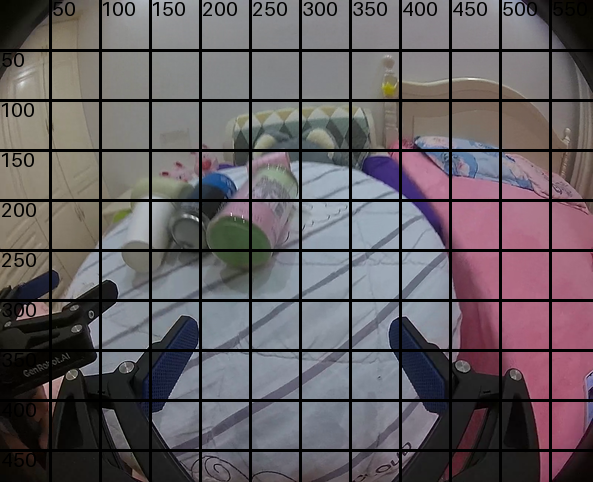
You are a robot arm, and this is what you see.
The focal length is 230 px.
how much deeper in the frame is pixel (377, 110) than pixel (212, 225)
It's 0.769 m deeper.
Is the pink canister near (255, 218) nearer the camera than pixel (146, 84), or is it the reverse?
The pink canister near (255, 218) sits closer.
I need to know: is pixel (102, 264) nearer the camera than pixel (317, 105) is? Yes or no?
yes
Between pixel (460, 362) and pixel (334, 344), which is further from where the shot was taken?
That's pixel (334, 344).
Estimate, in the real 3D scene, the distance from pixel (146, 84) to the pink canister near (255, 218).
Somewhere around 1.596 m.
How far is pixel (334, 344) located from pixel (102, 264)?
Best guess: 0.346 m.
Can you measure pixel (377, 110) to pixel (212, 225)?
Somewhere around 1.169 m.
